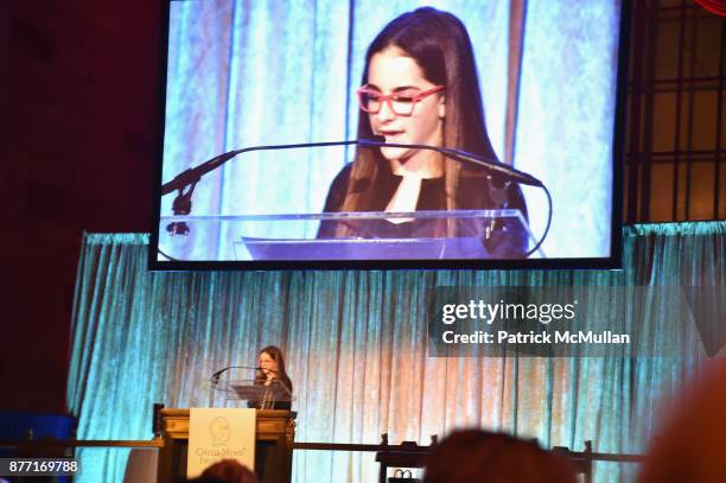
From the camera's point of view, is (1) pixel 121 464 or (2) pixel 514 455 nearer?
(2) pixel 514 455

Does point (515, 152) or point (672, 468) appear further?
point (515, 152)

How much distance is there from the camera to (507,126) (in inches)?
635

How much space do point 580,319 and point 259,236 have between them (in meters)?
2.50

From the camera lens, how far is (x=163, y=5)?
1775 cm

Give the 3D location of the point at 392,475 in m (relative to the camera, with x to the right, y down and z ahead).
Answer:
(0.23, 1.84, 17.83)

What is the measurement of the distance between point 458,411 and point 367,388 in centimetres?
84

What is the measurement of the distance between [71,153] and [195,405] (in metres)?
2.35

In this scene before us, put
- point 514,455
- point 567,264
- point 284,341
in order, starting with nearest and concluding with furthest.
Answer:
point 514,455 < point 567,264 < point 284,341

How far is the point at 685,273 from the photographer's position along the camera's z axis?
16.7m

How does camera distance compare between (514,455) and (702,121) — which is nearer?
(514,455)

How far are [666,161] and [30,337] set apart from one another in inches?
209

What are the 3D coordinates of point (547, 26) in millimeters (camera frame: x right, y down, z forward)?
(1337, -1556, 16391)

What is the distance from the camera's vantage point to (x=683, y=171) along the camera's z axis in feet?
58.9

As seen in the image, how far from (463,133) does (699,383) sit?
48.9ft

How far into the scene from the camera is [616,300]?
1697 cm

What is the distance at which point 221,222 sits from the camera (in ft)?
56.0

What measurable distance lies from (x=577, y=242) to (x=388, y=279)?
308cm

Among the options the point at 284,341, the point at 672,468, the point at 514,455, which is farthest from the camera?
the point at 284,341

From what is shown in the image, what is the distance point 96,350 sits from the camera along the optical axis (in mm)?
19078

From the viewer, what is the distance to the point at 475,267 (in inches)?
625

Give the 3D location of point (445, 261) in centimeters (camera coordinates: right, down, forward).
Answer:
(58, 14, 1605)

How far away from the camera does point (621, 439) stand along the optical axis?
16.6m
